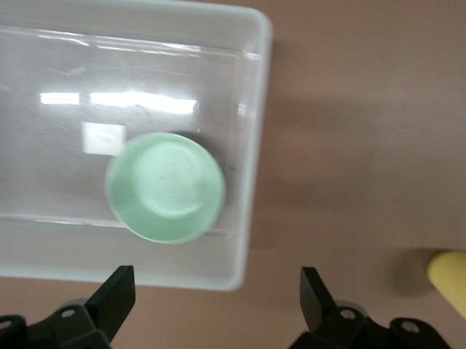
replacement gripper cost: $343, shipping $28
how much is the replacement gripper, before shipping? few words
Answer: $343
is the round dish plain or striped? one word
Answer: Plain
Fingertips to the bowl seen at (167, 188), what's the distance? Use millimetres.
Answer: 197 mm
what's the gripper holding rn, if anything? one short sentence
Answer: The gripper isn't holding anything.
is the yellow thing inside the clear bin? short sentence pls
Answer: No, it's outside the bin on the right.
